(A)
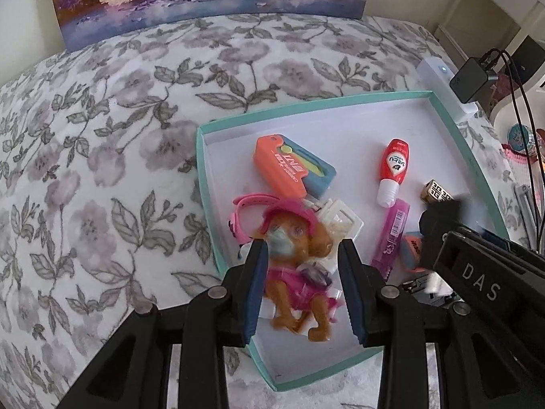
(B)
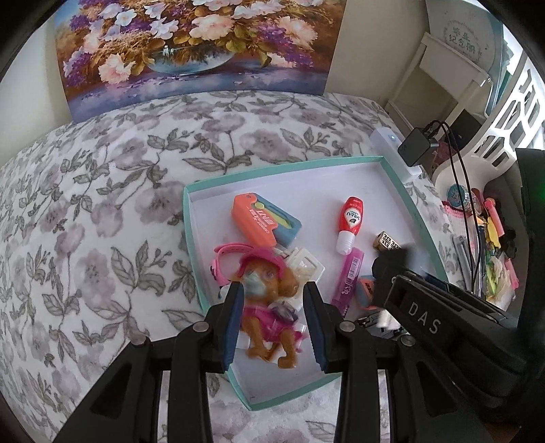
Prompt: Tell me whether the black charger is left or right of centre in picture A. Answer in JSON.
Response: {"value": "right"}

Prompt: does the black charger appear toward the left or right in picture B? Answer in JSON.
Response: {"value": "right"}

